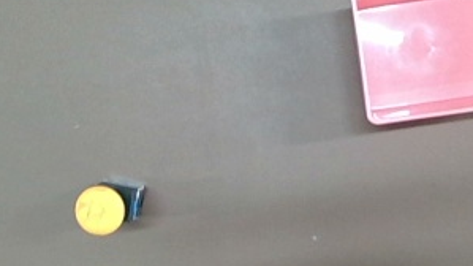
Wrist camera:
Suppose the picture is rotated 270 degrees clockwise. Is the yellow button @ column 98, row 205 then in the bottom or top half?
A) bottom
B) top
A
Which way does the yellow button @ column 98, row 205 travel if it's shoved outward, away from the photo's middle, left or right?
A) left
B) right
A
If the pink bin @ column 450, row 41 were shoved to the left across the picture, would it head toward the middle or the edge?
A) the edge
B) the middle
B
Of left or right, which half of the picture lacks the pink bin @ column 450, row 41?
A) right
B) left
B
